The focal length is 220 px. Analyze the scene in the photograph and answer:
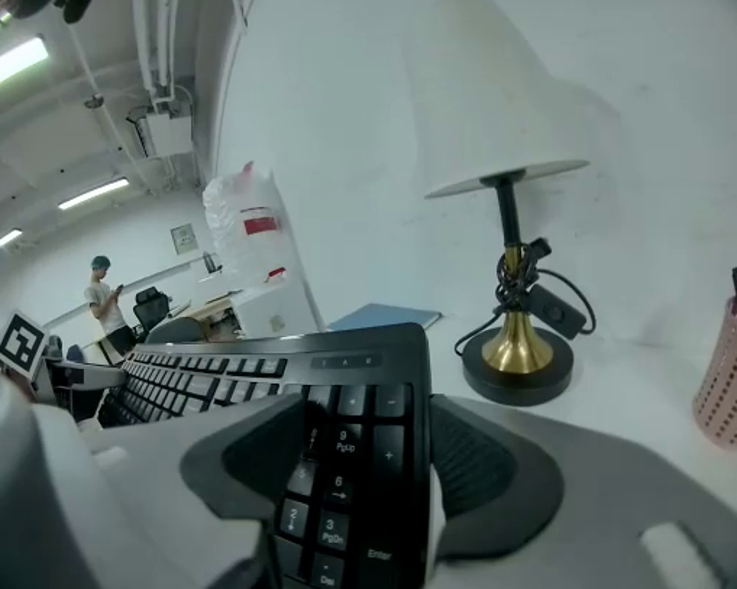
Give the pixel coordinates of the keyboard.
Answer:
(339, 498)

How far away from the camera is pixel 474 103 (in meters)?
0.118

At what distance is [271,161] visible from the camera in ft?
2.495

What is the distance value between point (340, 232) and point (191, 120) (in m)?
3.003

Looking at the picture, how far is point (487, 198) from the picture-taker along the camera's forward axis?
273mm

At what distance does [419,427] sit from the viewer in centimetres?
9.6

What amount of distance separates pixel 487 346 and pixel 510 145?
0.215 metres

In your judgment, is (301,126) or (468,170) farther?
(301,126)

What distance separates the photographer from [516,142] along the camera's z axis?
110 mm

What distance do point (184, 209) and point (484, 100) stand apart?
554.1 centimetres

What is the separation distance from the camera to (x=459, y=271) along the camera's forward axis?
35.2cm

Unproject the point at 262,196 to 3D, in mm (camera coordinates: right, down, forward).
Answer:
(-433, -401, 795)

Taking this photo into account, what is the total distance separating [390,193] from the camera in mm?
399

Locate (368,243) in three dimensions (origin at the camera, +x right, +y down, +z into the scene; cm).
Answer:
(0.0, -11.9, 50.6)

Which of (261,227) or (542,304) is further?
(261,227)

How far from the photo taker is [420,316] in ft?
1.387

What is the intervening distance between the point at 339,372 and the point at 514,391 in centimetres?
17.5
